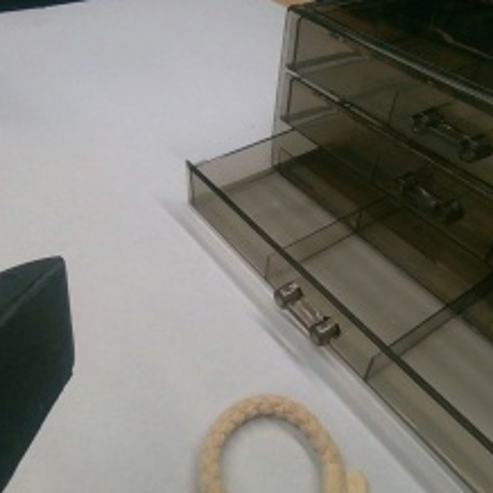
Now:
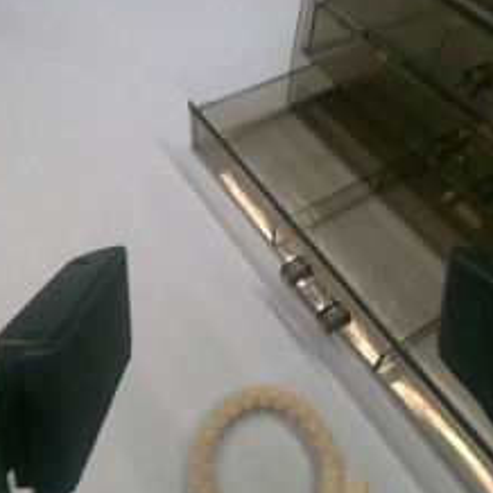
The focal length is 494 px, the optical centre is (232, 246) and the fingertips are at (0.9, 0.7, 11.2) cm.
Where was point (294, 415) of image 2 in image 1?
[294, 418]
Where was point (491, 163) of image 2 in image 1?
[449, 191]
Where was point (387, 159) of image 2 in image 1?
[362, 201]
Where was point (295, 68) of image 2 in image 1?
[276, 133]
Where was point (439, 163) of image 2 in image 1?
[404, 194]
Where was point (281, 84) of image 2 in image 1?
[265, 147]
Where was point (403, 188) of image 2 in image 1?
[379, 227]
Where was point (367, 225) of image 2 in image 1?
[348, 260]
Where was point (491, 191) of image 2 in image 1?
[451, 212]
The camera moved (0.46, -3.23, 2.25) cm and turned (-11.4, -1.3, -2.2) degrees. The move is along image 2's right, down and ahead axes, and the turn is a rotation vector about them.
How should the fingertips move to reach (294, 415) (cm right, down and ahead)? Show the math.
Same point in image 1: (294, 418)
Lens distortion: small
Without the rotation = (294, 418) rotated by (11.4, 1.3, 2.2) degrees = (298, 316)
Parallax in y = 316 - 415 = -99 px
Pixels from centre = 316 - 246 = 70 px
Depth = (focal length × move down - pixels from centre × move ahead) / parallax = (494 × (-3.23) - 70 × 2.25) / (-99) = (-1595.62 - 157.5) / (-99) = -1753.12 / (-99) = 17.7 cm
Right of the camera = (x - centre x) × depth / focal length = (294 - 232) × 17.7 / 494 = 2.2 cm
Down from the camera = (y - centre y) × depth / focal length = (415 - 246) × 17.7 / 494 = 6.1 cm
Offset = (right, down, depth) - fingertips = (2.2, 6.1, 17.7) - (0.9, 0.7, 11.2) = (1.3, 5.4, 6.5) cm
Between the fingers? no
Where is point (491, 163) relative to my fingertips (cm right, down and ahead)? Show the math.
Same point in image 1: (449, 191)
Lens distortion: small
Without the rotation = (449, 191) rotated by (11.4, 1.3, 2.2) degrees = (476, 96)
Parallax in y = 96 - 163 = -67 px
Pixels from centre = 96 - 246 = -150 px
Depth = (focal length × move down - pixels from centre × move ahead) / parallax = (494 × (-3.23) - (-150) × 2.25) / (-67) = (-1595.62 - (-337.5)) / (-67) = -1258.12 / (-67) = 18.8 cm
Right of the camera = (x - centre x) × depth / focal length = (491 - 232) × 18.8 / 494 = 9.9 cm
Down from the camera = (y - centre y) × depth / focal length = (163 - 246) × 18.8 / 494 = -3.2 cm
Offset = (right, down, depth) - fingertips = (9.9, -3.2, 18.8) - (0.9, 0.7, 11.2) = (9.0, -3.9, 7.6) cm
Between the fingers? no
